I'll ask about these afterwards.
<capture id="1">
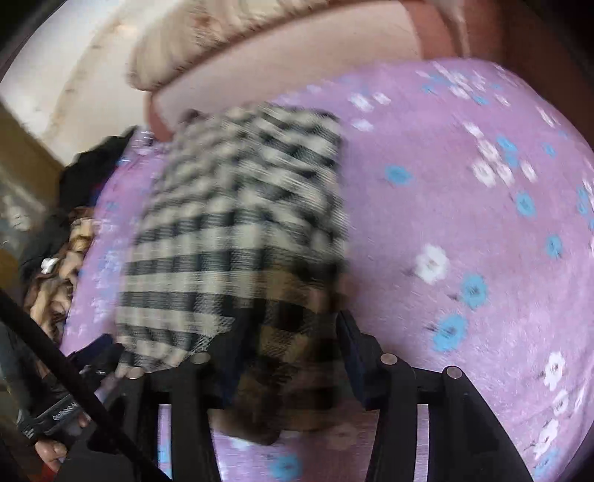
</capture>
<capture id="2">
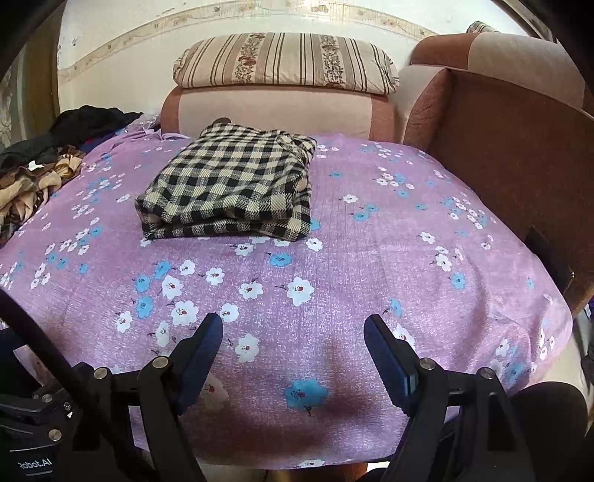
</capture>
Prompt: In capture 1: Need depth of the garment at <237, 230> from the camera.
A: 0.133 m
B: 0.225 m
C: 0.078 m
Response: A

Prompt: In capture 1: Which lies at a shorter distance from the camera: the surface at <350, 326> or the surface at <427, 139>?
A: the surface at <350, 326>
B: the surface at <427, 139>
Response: A

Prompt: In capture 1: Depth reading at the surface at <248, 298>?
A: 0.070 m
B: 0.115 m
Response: B

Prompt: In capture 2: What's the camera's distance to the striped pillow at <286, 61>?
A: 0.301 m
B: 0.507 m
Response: B

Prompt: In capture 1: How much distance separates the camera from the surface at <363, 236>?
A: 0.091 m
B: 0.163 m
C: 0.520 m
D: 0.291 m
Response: B

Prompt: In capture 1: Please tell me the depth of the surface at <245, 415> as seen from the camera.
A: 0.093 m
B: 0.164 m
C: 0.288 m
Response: A

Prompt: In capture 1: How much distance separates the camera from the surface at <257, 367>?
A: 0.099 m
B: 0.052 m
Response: A

